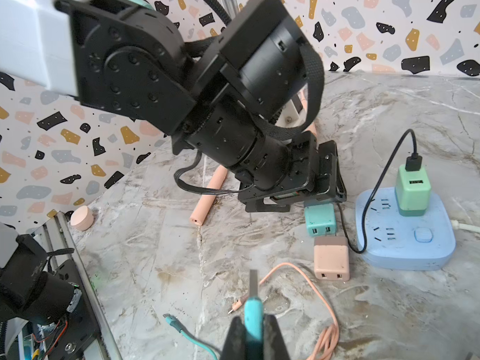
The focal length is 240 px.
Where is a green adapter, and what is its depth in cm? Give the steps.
Position in the image: (412, 184)
Opposite edges: (412, 170), (412, 215)
Apparent span = 215 − 170 = 45 px
Physical span ≈ 5.0 cm
Distance from the camera = focal length × physical span ÷ apparent span = 240 × 5.0 ÷ 45 = 26.7 cm
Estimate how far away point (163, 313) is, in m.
0.337
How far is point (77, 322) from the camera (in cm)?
36.2
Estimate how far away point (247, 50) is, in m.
0.166
